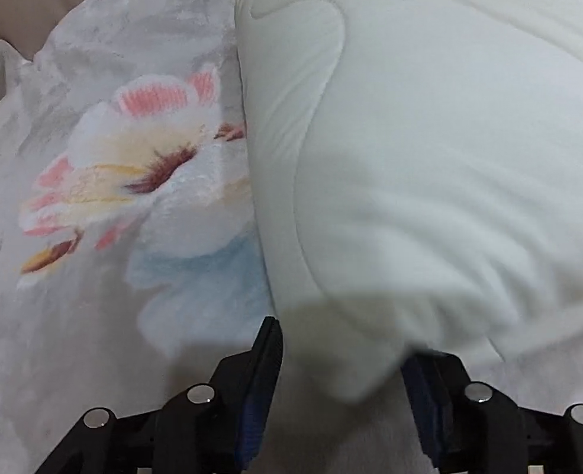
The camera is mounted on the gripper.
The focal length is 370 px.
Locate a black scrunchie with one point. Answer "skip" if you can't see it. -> skip
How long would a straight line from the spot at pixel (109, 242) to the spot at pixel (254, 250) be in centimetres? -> Approx. 9 centimeters
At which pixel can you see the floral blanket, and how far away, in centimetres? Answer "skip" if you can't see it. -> (42, 260), 19 centimeters
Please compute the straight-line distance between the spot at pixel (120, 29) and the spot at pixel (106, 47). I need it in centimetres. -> Approx. 3 centimeters
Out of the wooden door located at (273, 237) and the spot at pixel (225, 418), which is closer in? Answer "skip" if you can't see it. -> skip
